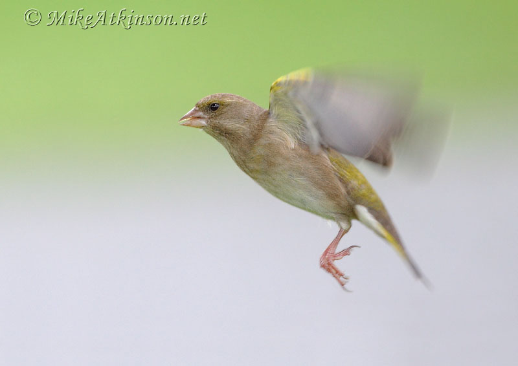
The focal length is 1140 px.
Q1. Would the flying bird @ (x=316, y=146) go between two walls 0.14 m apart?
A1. yep

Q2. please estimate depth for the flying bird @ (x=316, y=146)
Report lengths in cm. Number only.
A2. 55.4

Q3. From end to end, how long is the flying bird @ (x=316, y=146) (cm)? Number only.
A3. 13.6

